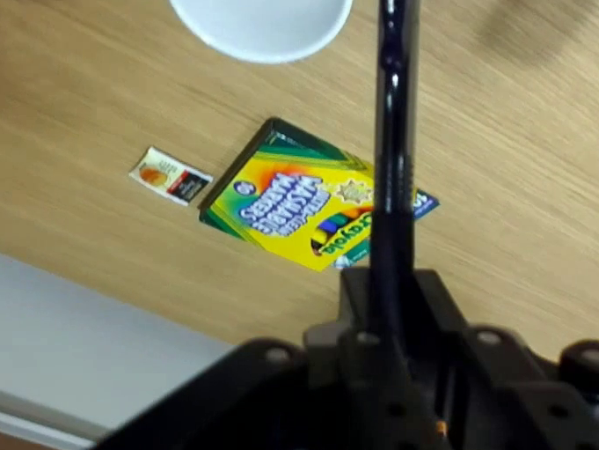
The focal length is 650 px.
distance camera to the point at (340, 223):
60.2 centimetres
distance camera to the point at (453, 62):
45.6 centimetres
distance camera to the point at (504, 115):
48.9 centimetres
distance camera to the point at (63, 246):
75.4 centimetres
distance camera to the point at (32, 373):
73.9 centimetres
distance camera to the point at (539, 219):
58.4 centimetres
